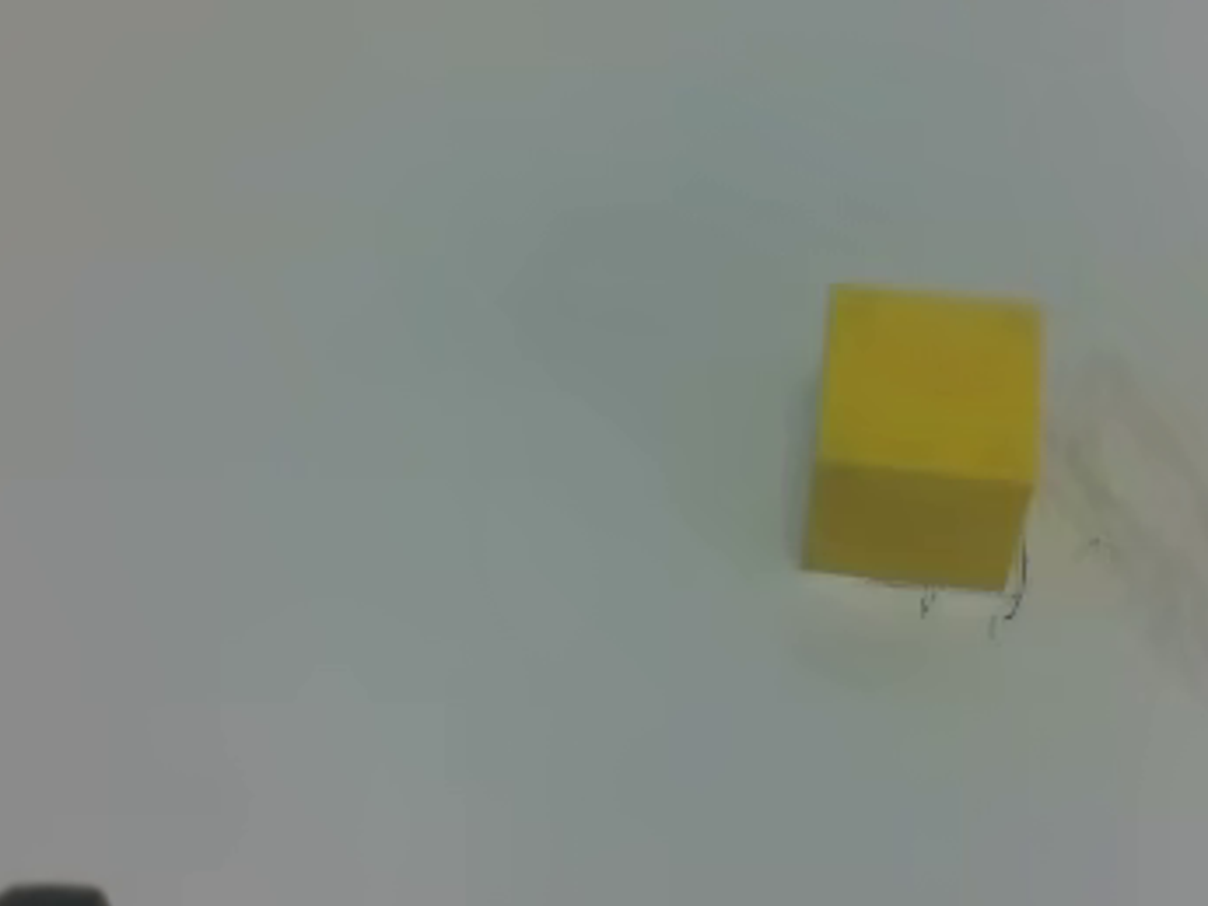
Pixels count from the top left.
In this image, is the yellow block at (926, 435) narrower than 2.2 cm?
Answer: No.
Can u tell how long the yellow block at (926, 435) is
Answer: Roughly 5.6 cm.
